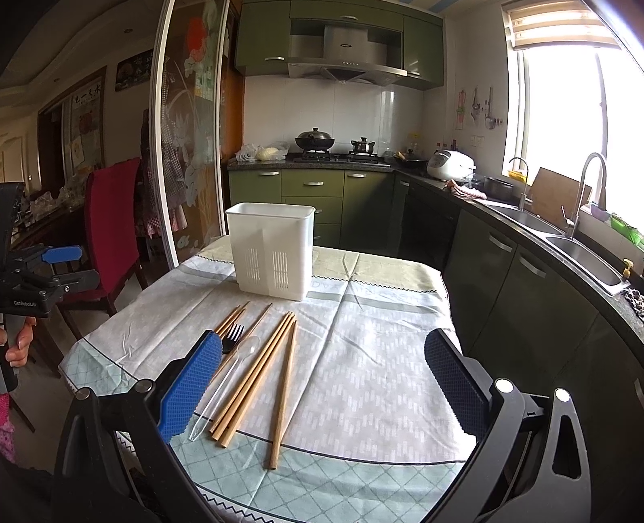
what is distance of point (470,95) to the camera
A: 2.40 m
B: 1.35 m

B: 1.35 m

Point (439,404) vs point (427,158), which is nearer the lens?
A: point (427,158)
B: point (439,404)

B: point (439,404)

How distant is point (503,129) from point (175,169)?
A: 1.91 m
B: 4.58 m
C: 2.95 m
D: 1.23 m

A: 1.91 m

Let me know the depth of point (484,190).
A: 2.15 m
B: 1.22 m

B: 1.22 m

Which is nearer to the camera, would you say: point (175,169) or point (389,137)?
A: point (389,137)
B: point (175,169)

B: point (175,169)

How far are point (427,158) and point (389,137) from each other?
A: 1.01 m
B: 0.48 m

B: 0.48 m

